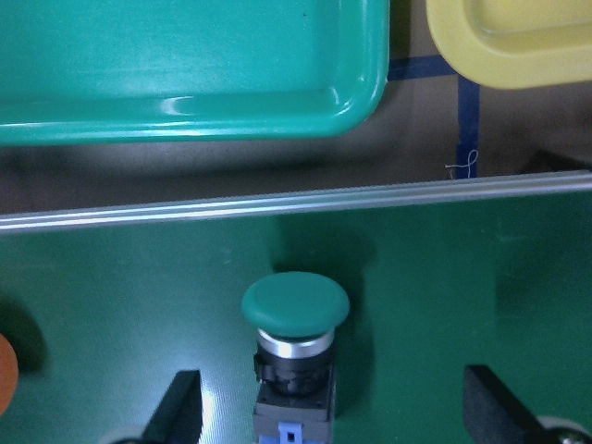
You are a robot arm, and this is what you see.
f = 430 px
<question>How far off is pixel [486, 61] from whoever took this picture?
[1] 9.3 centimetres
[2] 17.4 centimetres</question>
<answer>2</answer>
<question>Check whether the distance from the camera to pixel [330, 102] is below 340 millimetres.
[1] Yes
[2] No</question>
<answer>1</answer>
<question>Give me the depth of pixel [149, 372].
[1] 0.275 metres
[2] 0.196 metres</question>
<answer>2</answer>
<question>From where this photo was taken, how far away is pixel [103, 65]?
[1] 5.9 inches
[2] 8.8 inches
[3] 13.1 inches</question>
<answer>2</answer>
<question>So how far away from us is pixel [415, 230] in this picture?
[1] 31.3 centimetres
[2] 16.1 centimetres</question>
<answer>2</answer>
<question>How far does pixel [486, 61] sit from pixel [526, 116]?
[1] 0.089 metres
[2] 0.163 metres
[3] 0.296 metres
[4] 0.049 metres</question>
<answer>4</answer>
